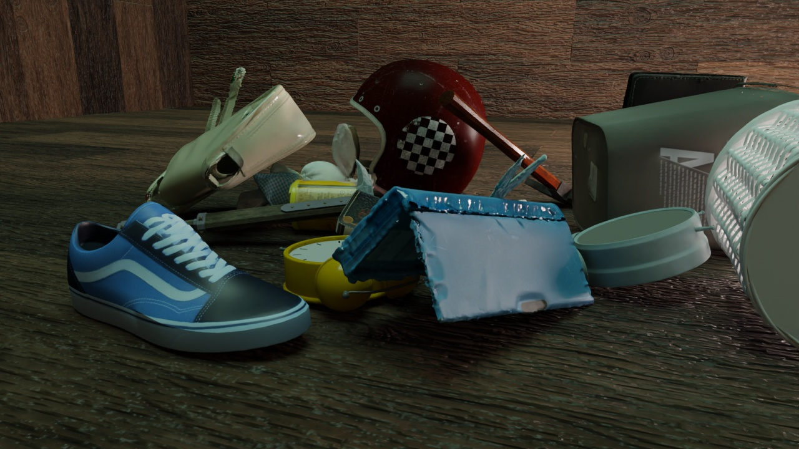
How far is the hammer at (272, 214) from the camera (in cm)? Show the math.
Edges: (192, 228), (368, 173)
Actual span across the view: about 22.4 cm
Span in pixels = sqrt((368 - 192)^2 + (228 - 173)^2) = 184 px
Focal length: about 570 px
Depth = focal length * actual span / span in pixels = 570 * 22.4 / 184 = 69.4 cm
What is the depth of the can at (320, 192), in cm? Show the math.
Edges: (289, 189), (356, 189)
Actual span across the view: about 8.9 cm
Span in pixels = 356 - 289 = 67 px
Depth = focal length * actual span / span in pixels = 570 * 8.9 / 67 = 75.7 cm
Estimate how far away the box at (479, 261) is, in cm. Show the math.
Edges: (332, 256), (588, 282)
Actual span across the view: about 21.7 cm
Span in pixels = sqrt((588 - 332)^2 + (282 - 256)^2) = 257 px
Depth = focal length * actual span / span in pixels = 570 * 21.7 / 257 = 48.1 cm
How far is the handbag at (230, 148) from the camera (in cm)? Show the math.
Edges: (278, 84), (185, 210)
Actual span across the view: about 21.3 cm
Span in pixels = sqrt((278 - 185)^2 + (210 - 84)^2) = 157 px
Depth = focal length * actual span / span in pixels = 570 * 21.3 / 157 = 77.3 cm
